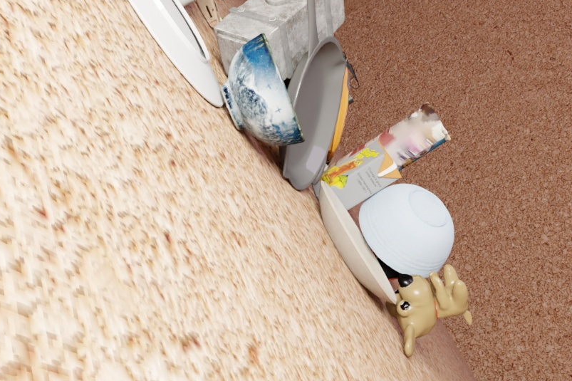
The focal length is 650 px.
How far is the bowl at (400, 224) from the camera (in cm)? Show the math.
Edges: (359, 226), (454, 227)
Actual span ≈ 14.0 cm
Apparent span = √((454 − 359)² + (227 − 226)²) = 95 px
Depth = focal length × actual span / apparent span = 650 × 14.0 / 95 = 95.8 cm
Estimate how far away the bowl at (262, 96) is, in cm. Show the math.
Edges: (249, 40), (287, 145)
Actual span ≈ 11.1 cm
Apparent span = √((287 − 249)² + (145 − 40)²) = 112 px
Depth = focal length × actual span / apparent span = 650 × 11.1 / 112 = 64.4 cm
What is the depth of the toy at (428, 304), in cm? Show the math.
Edges: (391, 315), (466, 286)
Actual span ≈ 11.1 cm
Apparent span = √((466 − 391)² + (315 − 286)²) = 80 px
Depth = focal length × actual span / apparent span = 650 × 11.1 / 80 = 90.2 cm
